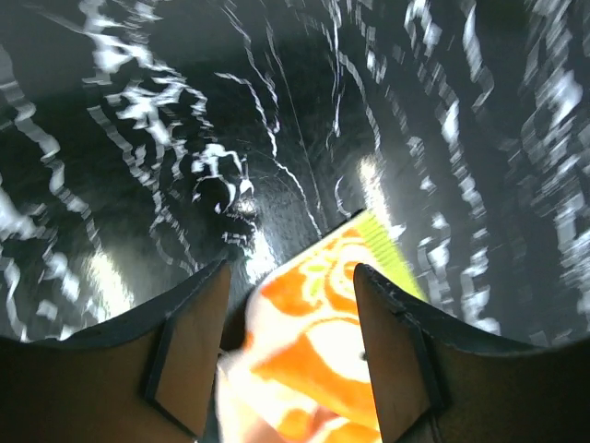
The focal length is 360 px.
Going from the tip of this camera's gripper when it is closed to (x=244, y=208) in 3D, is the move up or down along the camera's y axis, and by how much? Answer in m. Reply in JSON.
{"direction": "up", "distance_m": 0.031}

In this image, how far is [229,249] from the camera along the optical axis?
25.0 centimetres

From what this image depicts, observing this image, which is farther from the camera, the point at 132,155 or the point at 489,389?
the point at 132,155

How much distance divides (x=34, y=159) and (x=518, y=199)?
372mm

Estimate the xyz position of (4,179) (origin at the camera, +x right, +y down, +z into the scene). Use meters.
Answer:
(-0.170, -0.026, 0.207)

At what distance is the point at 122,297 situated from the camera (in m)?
0.23

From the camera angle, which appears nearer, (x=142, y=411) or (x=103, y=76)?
(x=142, y=411)

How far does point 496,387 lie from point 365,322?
0.256 ft

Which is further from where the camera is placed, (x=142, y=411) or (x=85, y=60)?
(x=85, y=60)

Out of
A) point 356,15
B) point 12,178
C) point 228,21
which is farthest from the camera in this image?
point 356,15

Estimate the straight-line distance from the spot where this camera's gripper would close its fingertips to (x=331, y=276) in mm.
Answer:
125

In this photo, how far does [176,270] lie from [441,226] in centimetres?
21.2

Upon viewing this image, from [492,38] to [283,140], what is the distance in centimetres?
19.9

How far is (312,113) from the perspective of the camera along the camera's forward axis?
0.840ft

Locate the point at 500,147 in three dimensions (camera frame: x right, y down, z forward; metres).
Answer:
(0.176, -0.067, 0.308)

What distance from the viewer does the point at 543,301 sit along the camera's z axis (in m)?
0.34

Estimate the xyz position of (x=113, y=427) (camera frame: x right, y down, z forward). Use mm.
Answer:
(-32, 36, 62)

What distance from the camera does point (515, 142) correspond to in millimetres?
312

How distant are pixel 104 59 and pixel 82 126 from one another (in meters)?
0.04

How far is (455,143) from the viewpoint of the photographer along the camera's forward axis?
294mm

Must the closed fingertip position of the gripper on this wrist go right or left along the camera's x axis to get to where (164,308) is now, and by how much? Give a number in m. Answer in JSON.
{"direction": "left", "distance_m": 0.031}

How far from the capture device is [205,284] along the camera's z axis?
11.0 centimetres

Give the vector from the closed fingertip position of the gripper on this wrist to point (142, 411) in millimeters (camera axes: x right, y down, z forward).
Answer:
(-28, 17, -80)

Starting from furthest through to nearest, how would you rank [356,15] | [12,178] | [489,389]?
[356,15], [12,178], [489,389]

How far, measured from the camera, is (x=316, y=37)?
0.822 ft

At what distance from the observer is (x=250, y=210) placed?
0.824 feet

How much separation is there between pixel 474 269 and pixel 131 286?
0.28 meters
